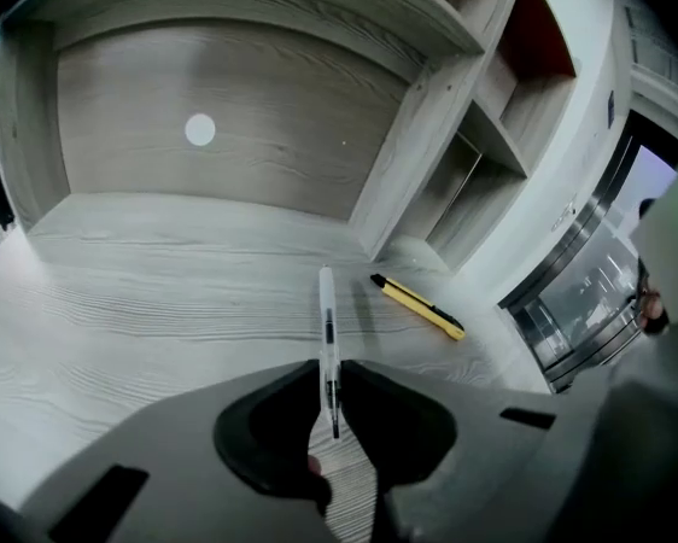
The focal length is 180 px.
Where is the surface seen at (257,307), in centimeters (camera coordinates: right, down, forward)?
(-8.0, 3.5, 16.8)

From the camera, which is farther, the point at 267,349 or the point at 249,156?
the point at 249,156

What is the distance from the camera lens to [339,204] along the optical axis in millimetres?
353

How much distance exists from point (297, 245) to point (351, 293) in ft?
0.348

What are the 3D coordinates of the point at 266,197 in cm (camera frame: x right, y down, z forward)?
(-13.2, -13.6, 30.3)

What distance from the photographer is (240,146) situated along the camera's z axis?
23.1cm

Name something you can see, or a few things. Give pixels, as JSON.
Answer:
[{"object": "pen", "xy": [327, 320]}]

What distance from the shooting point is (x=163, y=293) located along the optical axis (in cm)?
13.2

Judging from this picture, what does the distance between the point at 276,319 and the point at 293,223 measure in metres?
0.183

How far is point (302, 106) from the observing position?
0.706 feet

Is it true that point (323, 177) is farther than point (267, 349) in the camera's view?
Yes

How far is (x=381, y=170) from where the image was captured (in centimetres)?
28.6

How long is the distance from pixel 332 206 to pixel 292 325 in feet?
0.856

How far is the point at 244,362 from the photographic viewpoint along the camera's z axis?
127 mm

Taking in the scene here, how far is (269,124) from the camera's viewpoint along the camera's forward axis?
222 mm

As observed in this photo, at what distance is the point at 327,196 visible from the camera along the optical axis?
33.5 centimetres

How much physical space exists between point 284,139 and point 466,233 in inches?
17.08

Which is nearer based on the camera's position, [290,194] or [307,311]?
[307,311]
